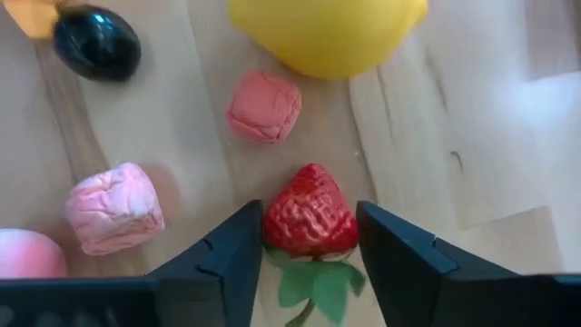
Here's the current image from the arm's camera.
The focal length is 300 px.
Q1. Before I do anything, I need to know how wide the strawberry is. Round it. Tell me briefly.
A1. Looks like 1 inch.

